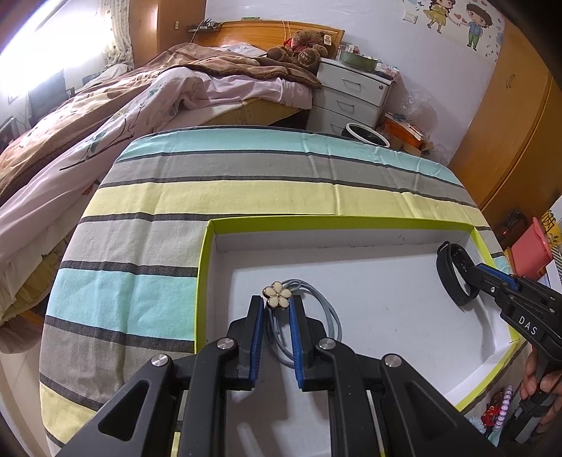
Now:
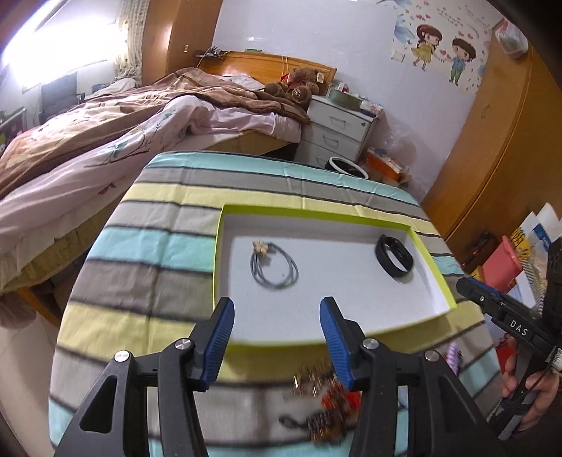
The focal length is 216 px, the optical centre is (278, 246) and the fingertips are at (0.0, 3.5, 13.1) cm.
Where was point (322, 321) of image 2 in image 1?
out of view
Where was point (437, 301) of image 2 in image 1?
[498, 329]
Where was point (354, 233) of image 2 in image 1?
[410, 242]
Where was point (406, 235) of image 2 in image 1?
[468, 237]
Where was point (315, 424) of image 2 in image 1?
out of view
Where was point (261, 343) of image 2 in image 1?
out of view
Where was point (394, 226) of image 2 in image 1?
[456, 227]
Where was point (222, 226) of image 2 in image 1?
[211, 254]
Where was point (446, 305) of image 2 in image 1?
[508, 337]
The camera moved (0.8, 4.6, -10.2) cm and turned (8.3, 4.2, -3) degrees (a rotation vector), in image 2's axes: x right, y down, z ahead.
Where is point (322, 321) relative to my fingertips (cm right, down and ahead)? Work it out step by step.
In image 1: out of view, so can't triangulate
Estimated depth ≈ 11.3 cm
Right of the camera ≈ 2.4 cm
Down from the camera ≈ 4.2 cm
From the fingertips = (right, down, depth) - fingertips = (2.4, 4.2, 11.3) - (0.0, 3.5, 13.1) = (2.4, 0.7, -1.8) cm
Is that point where the fingertips would close? maybe
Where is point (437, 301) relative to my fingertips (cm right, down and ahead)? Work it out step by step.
In image 1: (498, 329)
Lens distortion: too large to triangulate
Estimated depth ≈ 22.9 cm
Right of the camera ≈ 21.7 cm
Down from the camera ≈ 7.5 cm
From the fingertips = (right, down, depth) - fingertips = (21.7, 7.5, 22.9) - (0.0, 3.5, 13.1) = (21.7, 4.0, 9.8) cm
Is that point where the fingertips would close? no
